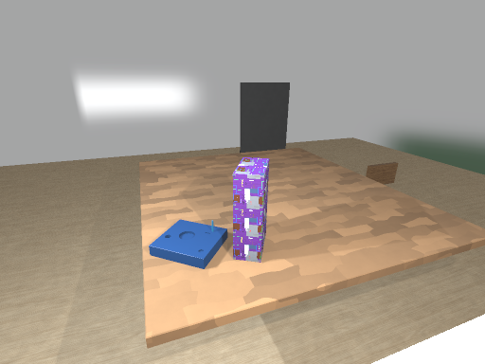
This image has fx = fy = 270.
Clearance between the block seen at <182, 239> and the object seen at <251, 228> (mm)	39
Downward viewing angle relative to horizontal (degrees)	21
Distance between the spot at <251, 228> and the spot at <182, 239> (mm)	220
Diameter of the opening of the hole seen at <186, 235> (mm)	46
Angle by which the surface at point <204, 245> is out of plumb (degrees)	88
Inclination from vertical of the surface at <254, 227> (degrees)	0
